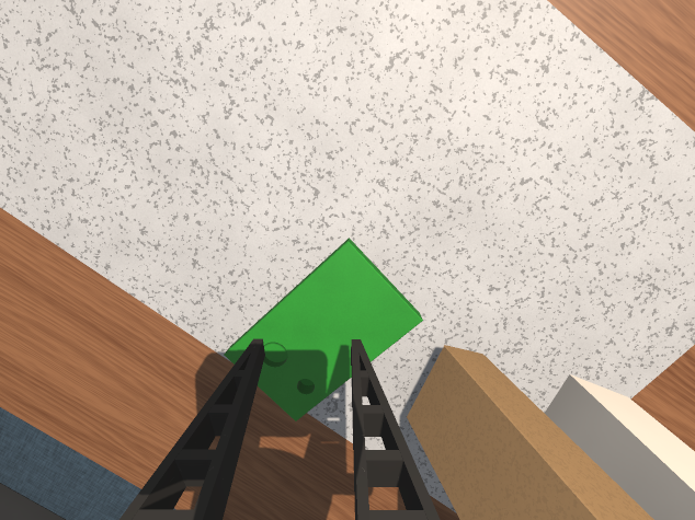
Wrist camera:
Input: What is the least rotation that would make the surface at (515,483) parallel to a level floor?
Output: 72°
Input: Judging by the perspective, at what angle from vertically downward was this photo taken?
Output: 14°
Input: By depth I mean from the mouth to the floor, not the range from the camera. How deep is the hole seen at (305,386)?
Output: 0.8 cm
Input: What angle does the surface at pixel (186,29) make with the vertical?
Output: 90°
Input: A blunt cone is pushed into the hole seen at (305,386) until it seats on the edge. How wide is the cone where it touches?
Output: 1.0 cm
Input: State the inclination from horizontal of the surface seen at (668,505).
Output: 90°
